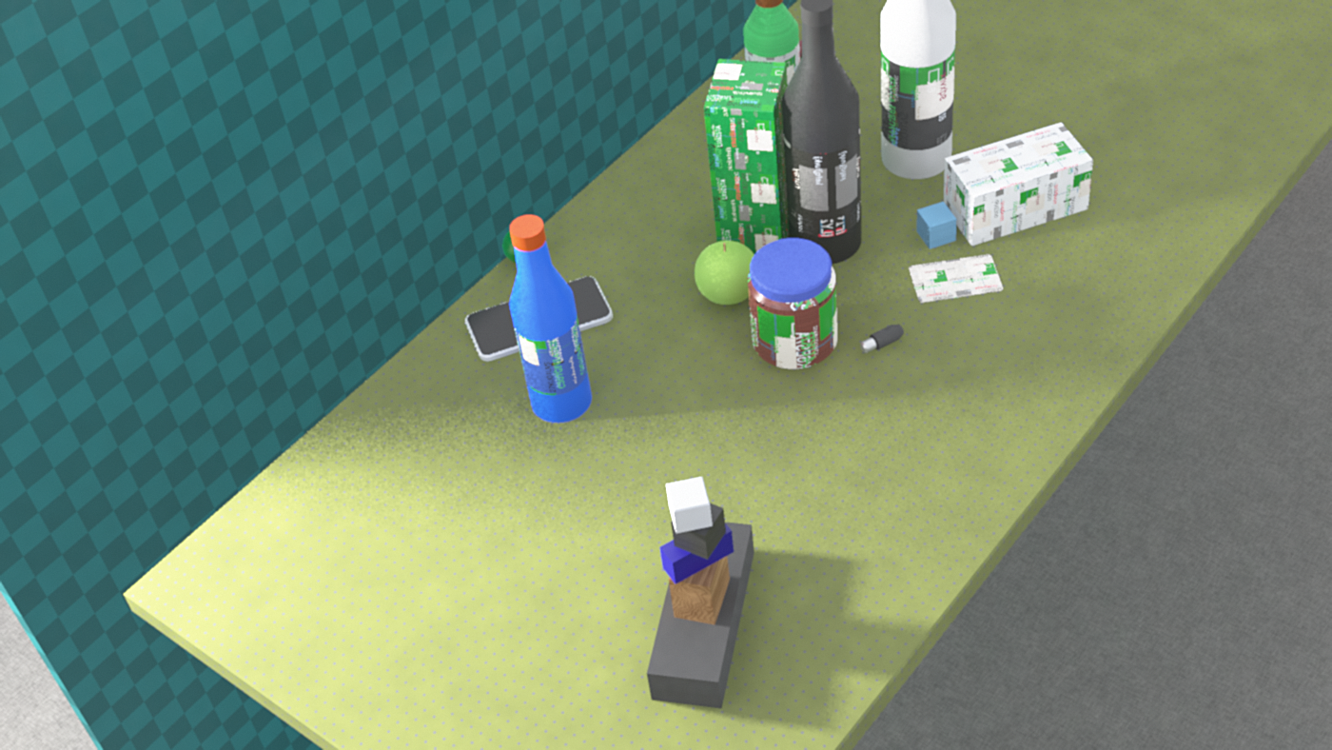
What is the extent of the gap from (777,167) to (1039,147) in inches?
11.20

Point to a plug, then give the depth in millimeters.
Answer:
[882,338], 1754 millimeters

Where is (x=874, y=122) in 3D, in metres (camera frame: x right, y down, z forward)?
(0.235, -0.284, 2.003)

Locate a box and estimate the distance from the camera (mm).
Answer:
(1017, 183), 1811 mm

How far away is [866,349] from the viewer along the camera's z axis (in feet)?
5.749

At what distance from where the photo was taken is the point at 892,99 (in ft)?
6.128

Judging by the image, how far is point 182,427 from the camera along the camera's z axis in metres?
2.042

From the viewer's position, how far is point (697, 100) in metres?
2.060

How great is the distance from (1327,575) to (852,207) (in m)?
1.256

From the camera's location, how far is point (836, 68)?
1704mm

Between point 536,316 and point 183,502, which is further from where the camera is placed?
point 183,502

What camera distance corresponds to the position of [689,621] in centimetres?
151.3

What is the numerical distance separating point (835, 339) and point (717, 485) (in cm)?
20.6

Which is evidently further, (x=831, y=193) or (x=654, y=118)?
(x=654, y=118)

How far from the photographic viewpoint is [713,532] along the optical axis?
1.444m

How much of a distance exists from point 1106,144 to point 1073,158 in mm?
132

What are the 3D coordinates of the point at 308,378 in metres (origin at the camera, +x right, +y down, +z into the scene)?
(-0.438, 0.004, 2.186)

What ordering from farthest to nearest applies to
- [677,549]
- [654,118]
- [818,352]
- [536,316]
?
[654,118], [818,352], [536,316], [677,549]

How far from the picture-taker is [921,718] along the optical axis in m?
2.557
